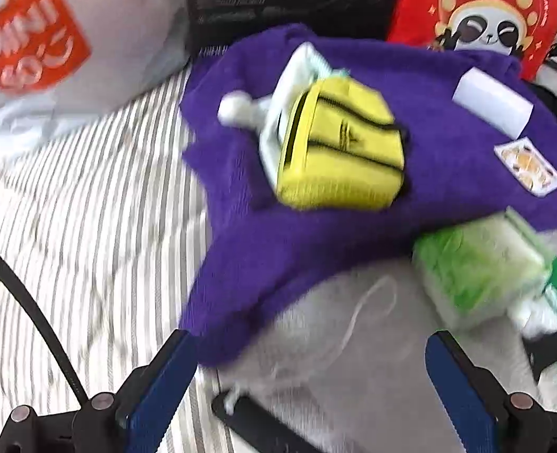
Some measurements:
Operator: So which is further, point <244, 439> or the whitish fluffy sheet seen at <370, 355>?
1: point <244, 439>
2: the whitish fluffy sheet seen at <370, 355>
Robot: 2
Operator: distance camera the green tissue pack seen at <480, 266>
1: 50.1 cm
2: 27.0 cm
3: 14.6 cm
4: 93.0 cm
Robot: 3
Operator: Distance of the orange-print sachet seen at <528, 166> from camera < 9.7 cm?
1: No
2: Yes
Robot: 1
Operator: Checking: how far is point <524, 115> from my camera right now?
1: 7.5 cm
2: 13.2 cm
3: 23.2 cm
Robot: 3
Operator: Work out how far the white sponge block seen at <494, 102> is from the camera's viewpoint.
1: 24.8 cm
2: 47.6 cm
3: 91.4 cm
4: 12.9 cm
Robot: 1
